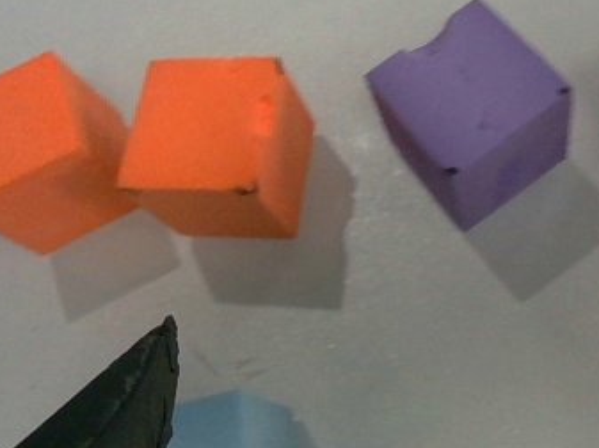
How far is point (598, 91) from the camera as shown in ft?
1.043

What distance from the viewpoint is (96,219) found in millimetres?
361

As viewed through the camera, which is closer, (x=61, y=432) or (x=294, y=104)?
(x=61, y=432)

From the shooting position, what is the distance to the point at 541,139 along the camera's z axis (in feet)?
0.899

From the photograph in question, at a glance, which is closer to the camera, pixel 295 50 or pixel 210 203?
pixel 210 203

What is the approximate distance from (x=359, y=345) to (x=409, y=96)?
0.110 meters

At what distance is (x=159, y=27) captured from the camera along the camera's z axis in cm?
40.8

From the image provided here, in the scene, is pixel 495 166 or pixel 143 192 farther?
pixel 143 192

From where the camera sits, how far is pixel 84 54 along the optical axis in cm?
41.7

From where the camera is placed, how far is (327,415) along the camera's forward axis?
0.996 ft

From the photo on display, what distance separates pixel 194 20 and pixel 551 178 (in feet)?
0.715

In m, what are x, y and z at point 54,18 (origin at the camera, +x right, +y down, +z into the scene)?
(-0.146, -0.124, 0.436)

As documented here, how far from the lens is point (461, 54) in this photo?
0.894 ft

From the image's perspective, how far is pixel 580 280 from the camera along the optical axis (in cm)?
29.1

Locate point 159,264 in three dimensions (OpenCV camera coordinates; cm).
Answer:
(-6.7, 1.9, 35.3)

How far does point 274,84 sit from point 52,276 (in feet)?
0.511

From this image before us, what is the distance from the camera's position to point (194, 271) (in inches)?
13.62

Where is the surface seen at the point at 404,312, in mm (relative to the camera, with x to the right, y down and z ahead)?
(46, 38, 309)

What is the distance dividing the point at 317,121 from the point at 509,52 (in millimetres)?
117

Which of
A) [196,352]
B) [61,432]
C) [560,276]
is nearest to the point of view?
[61,432]

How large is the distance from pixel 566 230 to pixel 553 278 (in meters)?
0.023

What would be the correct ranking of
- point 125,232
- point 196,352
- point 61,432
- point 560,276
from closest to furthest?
1. point 61,432
2. point 560,276
3. point 196,352
4. point 125,232
